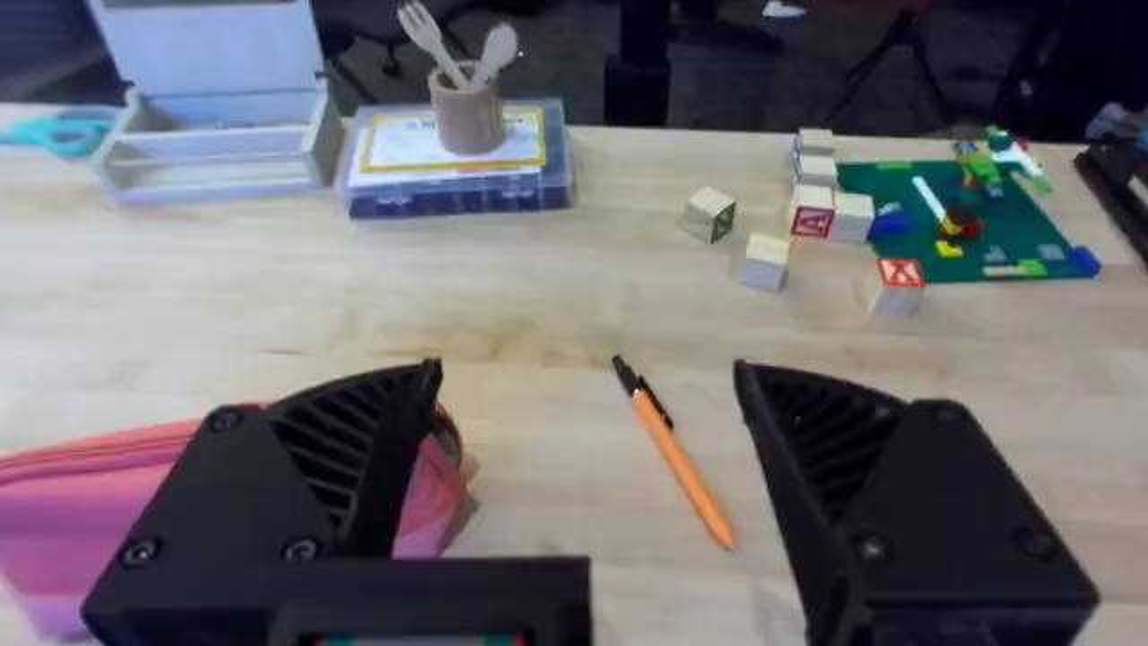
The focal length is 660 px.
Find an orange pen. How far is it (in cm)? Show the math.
Pixel: (675, 447)
Opposite edges: (617, 356), (732, 546)
Apparent span = √((732 - 617)² + (546 - 356)²) = 222 px
Actual span ≈ 14.4 cm
Distance from the camera = focal length × actual span / apparent span = 660 × 14.4 / 222 = 42.8 cm
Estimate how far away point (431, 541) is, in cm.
35.1
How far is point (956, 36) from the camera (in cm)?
280.9
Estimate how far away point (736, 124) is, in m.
2.399
